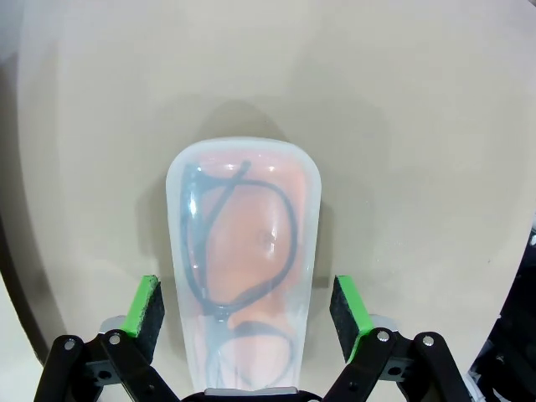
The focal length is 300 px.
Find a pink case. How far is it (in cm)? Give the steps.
Location: (244, 252)
Edge pixels: (174, 265), (313, 263)
Apparent span = sqrt((313 - 174)^2 + (265 - 263)^2) = 139 px
Physical span: about 6.4 cm
Distance from the camera = focal length * physical span / apparent span = 300 * 6.4 / 139 = 13.8 cm
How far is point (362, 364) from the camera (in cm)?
7.9
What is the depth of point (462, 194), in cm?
14.8
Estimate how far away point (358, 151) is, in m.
0.14
